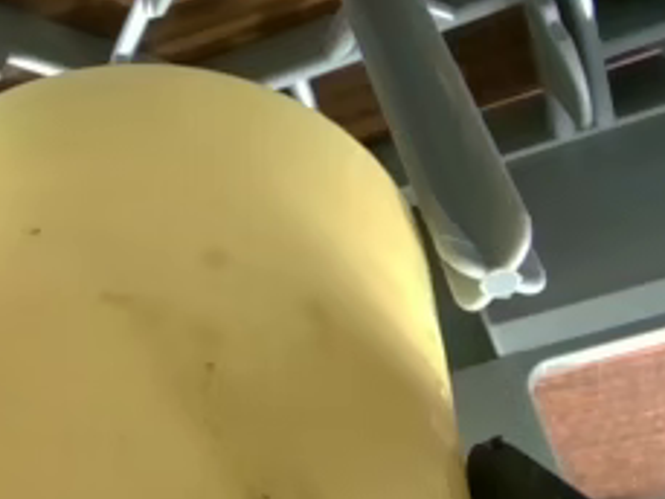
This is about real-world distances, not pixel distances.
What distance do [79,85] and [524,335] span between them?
0.103m

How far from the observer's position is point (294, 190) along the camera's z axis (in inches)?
3.77

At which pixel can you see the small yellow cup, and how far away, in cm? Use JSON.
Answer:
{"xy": [137, 343], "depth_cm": 7.8}

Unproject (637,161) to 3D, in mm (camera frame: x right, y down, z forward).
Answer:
(56, -18, 195)

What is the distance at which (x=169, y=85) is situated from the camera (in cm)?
9.8

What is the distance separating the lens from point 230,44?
0.619 ft

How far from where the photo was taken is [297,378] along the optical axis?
0.082 m

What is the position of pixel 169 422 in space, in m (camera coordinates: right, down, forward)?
(-0.013, 0.013, 0.075)

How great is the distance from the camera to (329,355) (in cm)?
8.5

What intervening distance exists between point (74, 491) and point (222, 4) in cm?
13.0

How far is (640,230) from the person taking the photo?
0.601 feet

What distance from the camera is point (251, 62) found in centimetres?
18.7

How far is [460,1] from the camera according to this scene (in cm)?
18.0

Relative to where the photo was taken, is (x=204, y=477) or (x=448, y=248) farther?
(x=448, y=248)

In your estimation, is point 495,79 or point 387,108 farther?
point 495,79

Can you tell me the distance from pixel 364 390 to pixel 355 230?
1.9 cm
